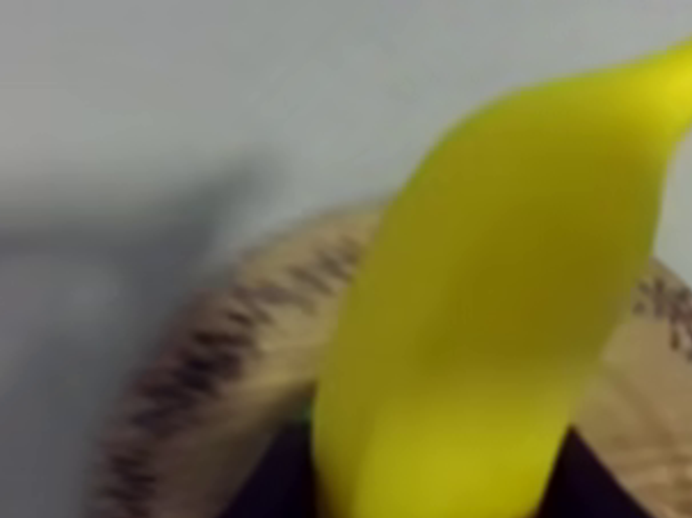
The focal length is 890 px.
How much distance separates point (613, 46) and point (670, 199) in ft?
0.270

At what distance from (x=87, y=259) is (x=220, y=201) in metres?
0.064

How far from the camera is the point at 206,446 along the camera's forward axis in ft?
1.186

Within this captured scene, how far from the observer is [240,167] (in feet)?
1.277

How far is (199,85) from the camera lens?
392 millimetres

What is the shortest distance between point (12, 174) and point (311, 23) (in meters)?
0.153

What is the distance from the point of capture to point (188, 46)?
39.3 centimetres

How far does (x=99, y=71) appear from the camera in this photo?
38.6 cm

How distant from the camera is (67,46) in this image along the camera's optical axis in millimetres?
385

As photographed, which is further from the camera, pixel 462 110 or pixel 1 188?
pixel 462 110

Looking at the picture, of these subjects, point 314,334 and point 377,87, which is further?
point 377,87

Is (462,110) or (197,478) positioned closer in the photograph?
(197,478)

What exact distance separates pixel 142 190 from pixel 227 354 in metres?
0.082

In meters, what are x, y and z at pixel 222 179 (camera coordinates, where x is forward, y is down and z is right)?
(0.387, -0.035, -0.054)

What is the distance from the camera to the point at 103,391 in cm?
36.7

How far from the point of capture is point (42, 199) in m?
0.376

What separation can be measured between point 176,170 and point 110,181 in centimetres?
3.0

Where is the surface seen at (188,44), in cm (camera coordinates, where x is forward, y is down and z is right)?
(39.3, -9.8, -7.3)

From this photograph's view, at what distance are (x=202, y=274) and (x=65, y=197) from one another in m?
0.071

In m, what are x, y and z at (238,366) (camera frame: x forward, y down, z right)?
(0.366, 0.045, -0.045)

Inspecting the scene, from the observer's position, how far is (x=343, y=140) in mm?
397
